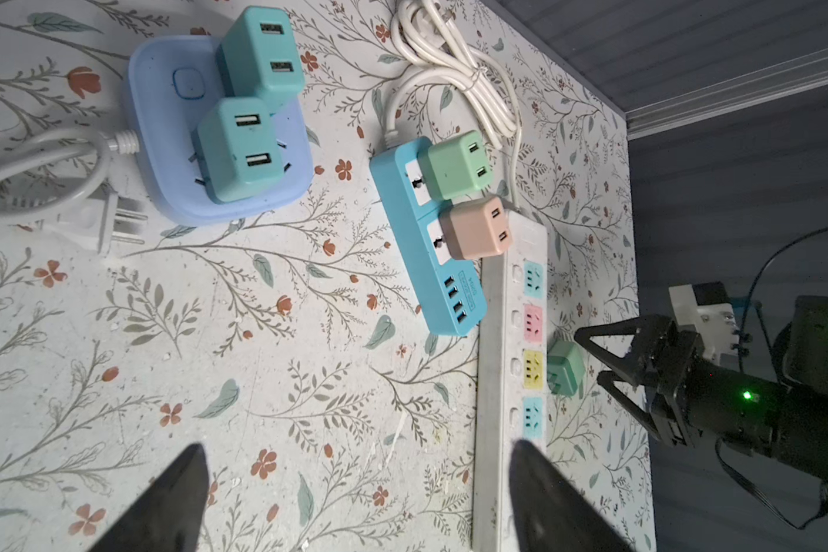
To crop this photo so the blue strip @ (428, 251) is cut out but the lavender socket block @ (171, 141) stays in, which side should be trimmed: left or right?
Right
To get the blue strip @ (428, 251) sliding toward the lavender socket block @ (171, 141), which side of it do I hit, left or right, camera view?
Right
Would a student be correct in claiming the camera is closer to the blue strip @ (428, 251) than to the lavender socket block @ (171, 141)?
No
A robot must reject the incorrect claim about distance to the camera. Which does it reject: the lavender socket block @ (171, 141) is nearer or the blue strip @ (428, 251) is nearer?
The blue strip is nearer
